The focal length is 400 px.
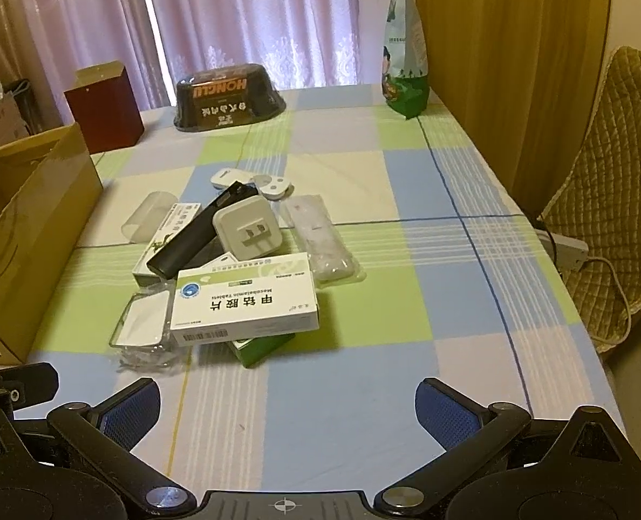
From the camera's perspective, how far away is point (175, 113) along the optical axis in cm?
77.3

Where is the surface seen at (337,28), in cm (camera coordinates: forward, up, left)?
(141.5, 92.2, -8.5)

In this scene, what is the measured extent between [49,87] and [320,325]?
6.052 feet

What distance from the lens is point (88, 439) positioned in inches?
2.60

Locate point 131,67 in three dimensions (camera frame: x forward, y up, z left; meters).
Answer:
(1.473, 0.855, 0.795)

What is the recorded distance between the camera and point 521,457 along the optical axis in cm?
7.7

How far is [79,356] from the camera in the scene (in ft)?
1.153

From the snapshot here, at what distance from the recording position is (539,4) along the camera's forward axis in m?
0.653

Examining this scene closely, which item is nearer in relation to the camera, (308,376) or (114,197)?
(308,376)

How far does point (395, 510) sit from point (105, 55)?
1.888 m

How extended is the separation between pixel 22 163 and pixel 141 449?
514 millimetres

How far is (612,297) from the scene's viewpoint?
70.3 cm

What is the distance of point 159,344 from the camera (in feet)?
1.058

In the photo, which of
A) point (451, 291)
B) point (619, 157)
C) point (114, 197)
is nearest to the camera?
point (451, 291)

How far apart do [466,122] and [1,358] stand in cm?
98.3

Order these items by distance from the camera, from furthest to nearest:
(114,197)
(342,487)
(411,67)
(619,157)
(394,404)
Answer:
1. (619,157)
2. (411,67)
3. (114,197)
4. (394,404)
5. (342,487)

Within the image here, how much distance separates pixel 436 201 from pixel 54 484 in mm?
504

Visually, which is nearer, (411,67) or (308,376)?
(308,376)

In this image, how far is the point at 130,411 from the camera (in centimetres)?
9.5

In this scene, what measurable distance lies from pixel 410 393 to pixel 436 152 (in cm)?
40.0

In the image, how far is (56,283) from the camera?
1.403ft

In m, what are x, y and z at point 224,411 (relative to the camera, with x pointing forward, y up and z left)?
(0.310, -0.126, 0.078)

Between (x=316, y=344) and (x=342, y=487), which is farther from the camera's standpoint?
(x=316, y=344)
